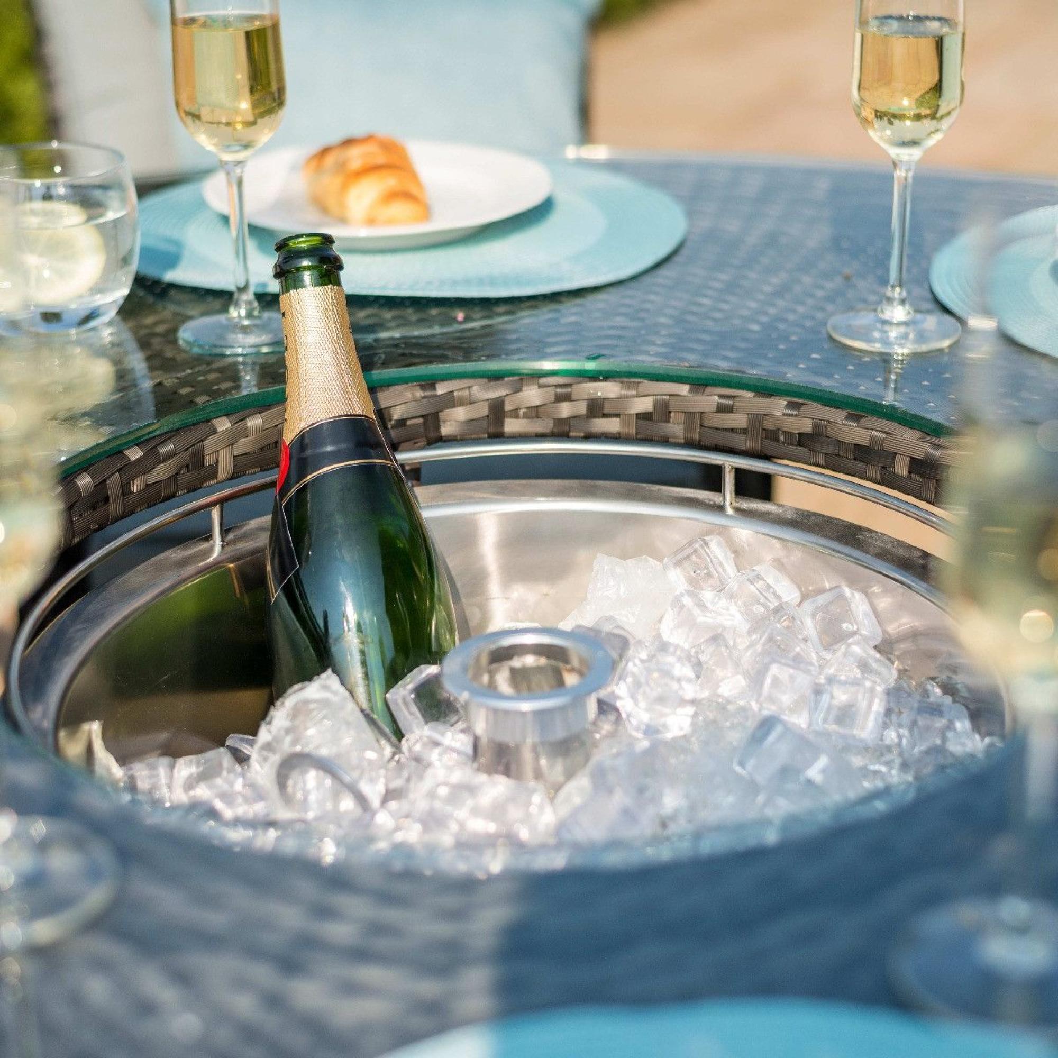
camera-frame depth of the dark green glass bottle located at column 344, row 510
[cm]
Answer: 106.2
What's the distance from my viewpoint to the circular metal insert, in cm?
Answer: 87.5
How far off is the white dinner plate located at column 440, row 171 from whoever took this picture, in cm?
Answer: 136.4
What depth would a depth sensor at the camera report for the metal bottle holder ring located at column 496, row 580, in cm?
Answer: 112.2
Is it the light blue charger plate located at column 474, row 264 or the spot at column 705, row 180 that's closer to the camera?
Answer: light blue charger plate located at column 474, row 264
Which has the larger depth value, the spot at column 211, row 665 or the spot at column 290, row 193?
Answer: spot at column 290, row 193
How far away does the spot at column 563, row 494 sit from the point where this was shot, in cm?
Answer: 111.2
